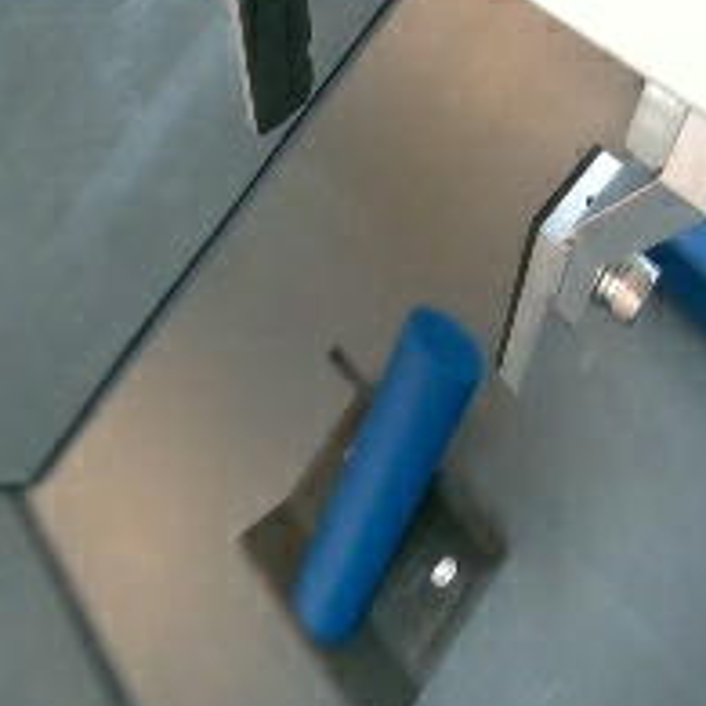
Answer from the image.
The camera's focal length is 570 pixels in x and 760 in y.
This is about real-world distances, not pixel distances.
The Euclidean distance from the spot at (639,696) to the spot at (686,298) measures 6.7 inches.
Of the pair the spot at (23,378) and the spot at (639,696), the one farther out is the spot at (23,378).
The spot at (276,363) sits 15.7 inches from the camera.
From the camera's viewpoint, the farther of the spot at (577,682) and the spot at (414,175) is the spot at (414,175).
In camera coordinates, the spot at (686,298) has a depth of 12.8 inches.
